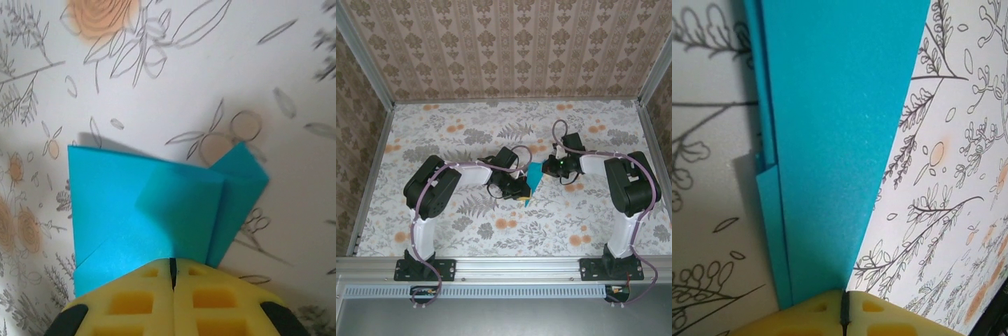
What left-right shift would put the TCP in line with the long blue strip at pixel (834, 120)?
Best guess: 0.1 inches to the left.
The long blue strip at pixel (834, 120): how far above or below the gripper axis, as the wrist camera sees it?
Roughly 2.3 inches up.
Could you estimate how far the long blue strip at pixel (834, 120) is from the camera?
That's 2.5 inches.
